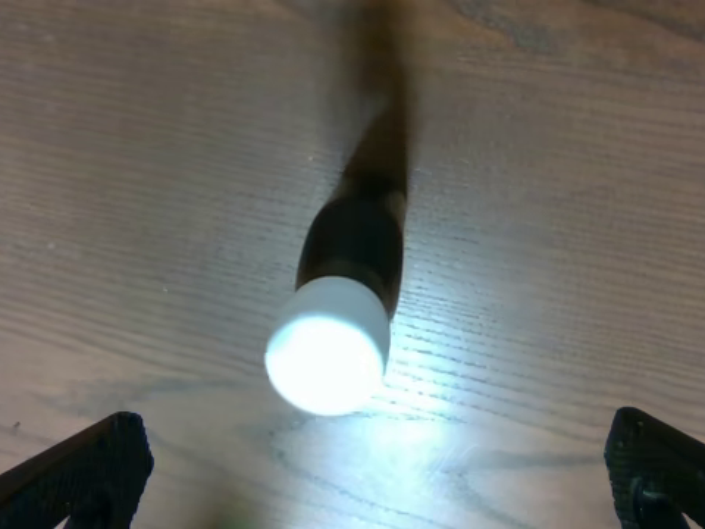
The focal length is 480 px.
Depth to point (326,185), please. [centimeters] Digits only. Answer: 21
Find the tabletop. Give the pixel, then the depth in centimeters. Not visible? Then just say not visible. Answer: (627,221), 20 cm
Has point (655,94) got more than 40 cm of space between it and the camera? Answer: no
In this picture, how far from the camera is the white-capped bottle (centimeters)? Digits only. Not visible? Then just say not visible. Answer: 11
